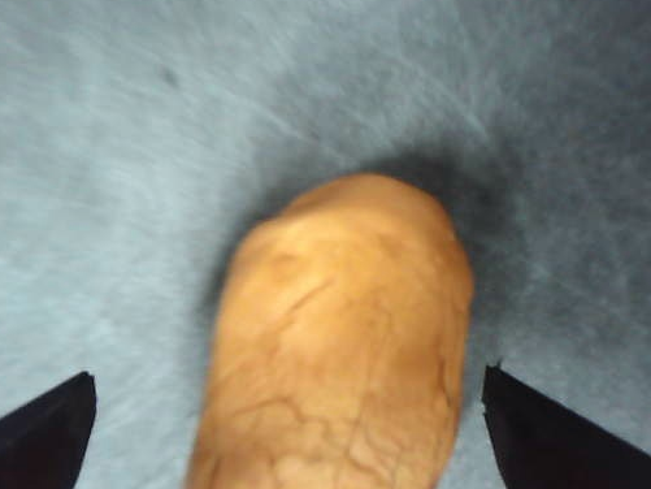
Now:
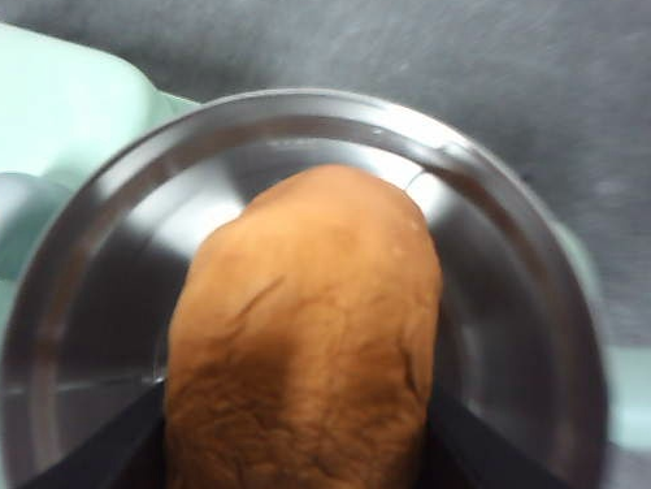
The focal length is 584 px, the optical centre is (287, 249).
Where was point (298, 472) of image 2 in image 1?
moved
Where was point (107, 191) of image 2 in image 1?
moved
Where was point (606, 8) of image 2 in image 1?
out of view
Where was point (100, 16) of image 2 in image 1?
out of view
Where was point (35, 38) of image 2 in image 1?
out of view
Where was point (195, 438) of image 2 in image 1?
moved
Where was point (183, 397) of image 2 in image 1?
on the gripper
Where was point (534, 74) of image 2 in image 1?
out of view
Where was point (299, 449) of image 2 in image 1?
moved
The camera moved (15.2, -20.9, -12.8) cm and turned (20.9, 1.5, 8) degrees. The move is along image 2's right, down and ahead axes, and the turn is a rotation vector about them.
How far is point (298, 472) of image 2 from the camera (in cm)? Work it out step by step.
In image 1: it moved, so can't triangulate
Depth by eye ≈ 9.3 cm
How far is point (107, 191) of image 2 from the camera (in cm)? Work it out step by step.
In image 1: it moved, so can't triangulate
Depth by eye ≈ 15.5 cm
